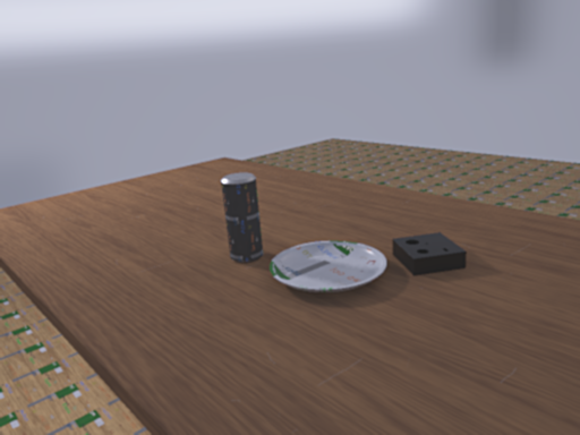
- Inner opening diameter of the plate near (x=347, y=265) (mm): 156
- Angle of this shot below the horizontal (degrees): 19
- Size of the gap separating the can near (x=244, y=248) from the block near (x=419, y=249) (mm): 203
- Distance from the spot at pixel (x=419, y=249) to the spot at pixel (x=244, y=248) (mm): 261
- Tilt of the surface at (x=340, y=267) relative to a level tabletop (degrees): 0
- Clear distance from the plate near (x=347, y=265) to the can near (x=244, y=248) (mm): 39
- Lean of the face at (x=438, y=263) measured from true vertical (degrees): 0
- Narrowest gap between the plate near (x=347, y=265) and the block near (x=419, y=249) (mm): 28
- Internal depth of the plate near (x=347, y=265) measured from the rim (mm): 14
